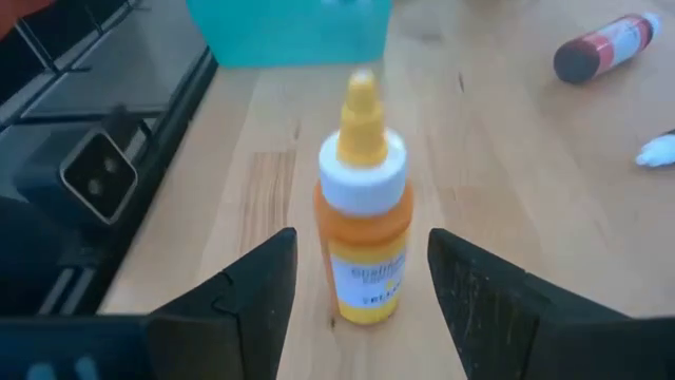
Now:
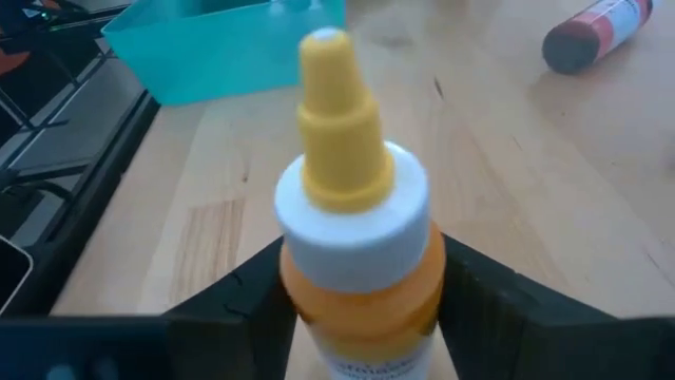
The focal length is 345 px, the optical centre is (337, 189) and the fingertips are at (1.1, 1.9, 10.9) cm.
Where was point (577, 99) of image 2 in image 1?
[576, 107]
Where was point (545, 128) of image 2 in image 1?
[544, 126]
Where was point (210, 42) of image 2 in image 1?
[273, 18]
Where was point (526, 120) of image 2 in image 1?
[529, 118]
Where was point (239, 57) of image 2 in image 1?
[296, 35]
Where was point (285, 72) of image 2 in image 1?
[332, 53]
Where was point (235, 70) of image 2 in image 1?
[290, 45]
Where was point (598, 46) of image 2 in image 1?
[598, 65]
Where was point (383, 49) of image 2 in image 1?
[417, 41]
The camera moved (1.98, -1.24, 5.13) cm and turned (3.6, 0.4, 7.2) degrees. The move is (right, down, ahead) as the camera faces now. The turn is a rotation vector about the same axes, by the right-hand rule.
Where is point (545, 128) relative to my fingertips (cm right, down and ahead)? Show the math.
In image 1: (544, 126)
Lens distortion: small
Corrected for the turn = (544, 126) rotated by (-3.6, -0.4, -7.2) degrees = (530, 124)
Shift in x = 530 - 545 = -15 px
Pixels from centre = 530 - 337 = 193 px
Depth = (focal length · move right - pixels from centre · move ahead) / shift = (345 · 1.98 - 193 · 5.13) / (-15) = (683.1 - 990.09) / (-15) = -306.99 / (-15) = 20.5 cm
Right of the camera ≈ 12.6 cm
Down from the camera ≈ -3.6 cm
From the fingertips = (right, down, depth) - fingertips = (12.6, -3.6, 20.5) - (1.1, 1.9, 10.9) = (11.5, -5.5, 9.6) cm
Between the fingers? no
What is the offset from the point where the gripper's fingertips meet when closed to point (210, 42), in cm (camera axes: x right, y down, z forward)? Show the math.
In image 1: (273, 18)
Lens distortion: small
Corrected for the turn = (273, 18) rotated by (-3.6, -0.4, -7.2) degrees = (253, 53)
Shift in x = 253 - 210 = 43 px
Pixels from centre = 253 - 337 = -84 px
Depth = (focal length · move right - pixels from centre · move ahead) / shift = (345 · 1.98 - (-84) · 5.13) / 43 = (683.1 - (-430.92)) / 43 = 1114.02 / 43 = 25.9 cm
Right of the camera = (x - centre x) · depth / focal length = (210 - 337) · 25.9 / 345 = -9.5 cm
Down from the camera = (y - centre y) · depth / focal length = (42 - 189) · 25.9 / 345 = -11.0 cm
From the fingertips = (right, down, depth) - fingertips = (-9.5, -11.0, 25.9) - (1.1, 1.9, 10.9) = (-10.6, -12.9, 15.0) cm
Between the fingers? no
